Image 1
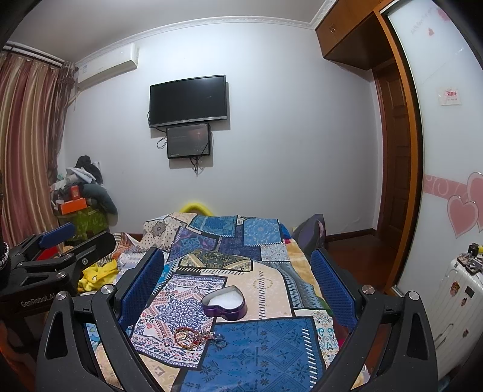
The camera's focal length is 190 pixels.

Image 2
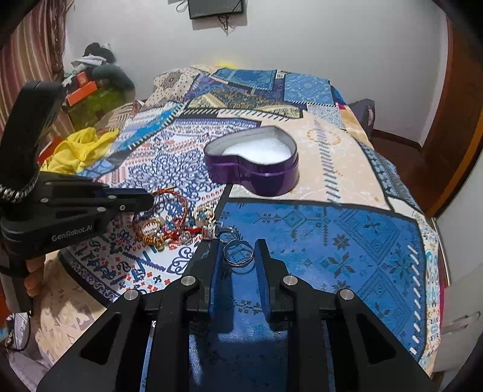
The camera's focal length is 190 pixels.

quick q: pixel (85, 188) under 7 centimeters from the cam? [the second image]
no
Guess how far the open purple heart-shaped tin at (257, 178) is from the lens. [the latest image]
16.4 centimeters
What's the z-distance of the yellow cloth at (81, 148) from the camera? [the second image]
47.9 centimeters
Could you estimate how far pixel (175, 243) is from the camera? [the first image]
78.9 centimeters
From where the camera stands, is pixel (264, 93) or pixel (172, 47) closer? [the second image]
pixel (264, 93)
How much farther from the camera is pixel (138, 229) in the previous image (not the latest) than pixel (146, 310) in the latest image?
172.0 centimeters
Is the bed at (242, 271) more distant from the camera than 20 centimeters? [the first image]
yes
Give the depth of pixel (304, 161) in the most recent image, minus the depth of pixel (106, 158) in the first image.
-140.3 centimeters
